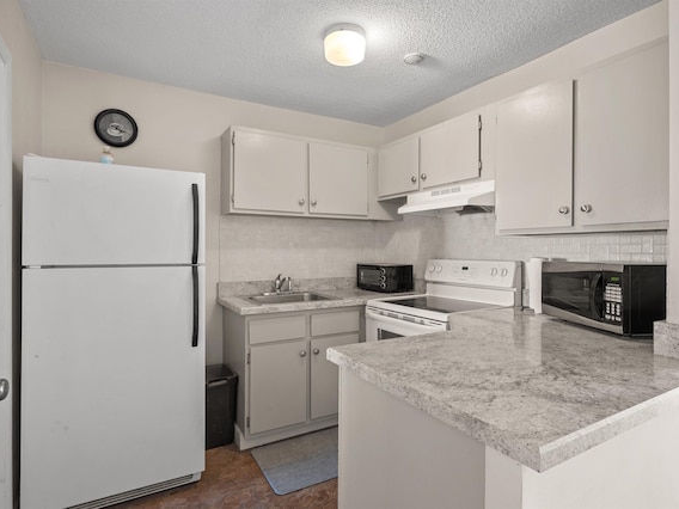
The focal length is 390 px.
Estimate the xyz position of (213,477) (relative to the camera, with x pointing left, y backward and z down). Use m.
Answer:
(0.71, -2.20, 1.26)

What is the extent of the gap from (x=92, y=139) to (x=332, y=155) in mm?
1646

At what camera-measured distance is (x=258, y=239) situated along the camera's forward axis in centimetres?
308

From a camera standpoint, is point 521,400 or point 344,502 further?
point 344,502

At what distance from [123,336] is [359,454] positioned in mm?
1360

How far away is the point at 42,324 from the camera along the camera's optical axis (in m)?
1.77

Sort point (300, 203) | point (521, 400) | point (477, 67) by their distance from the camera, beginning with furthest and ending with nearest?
point (300, 203), point (477, 67), point (521, 400)

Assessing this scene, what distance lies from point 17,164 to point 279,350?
5.61 ft

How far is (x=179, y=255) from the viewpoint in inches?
81.2

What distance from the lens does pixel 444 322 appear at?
220 cm

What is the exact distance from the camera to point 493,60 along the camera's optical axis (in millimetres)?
2404

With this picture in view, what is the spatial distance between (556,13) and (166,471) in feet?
9.94

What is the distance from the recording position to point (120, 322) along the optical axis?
1.93 metres

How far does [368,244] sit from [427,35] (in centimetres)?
185

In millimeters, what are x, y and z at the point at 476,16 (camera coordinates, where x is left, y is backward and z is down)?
(-674, -1933, -1174)

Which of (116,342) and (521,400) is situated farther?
(116,342)

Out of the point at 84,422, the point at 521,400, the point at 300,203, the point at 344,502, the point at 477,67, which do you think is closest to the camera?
the point at 521,400

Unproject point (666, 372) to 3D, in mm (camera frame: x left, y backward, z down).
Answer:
(-871, -1049, 314)

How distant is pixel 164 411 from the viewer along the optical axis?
2026mm

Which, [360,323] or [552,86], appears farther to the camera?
[360,323]

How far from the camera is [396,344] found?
1.30 meters

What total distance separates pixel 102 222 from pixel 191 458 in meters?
1.31

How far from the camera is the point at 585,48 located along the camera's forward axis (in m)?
2.17
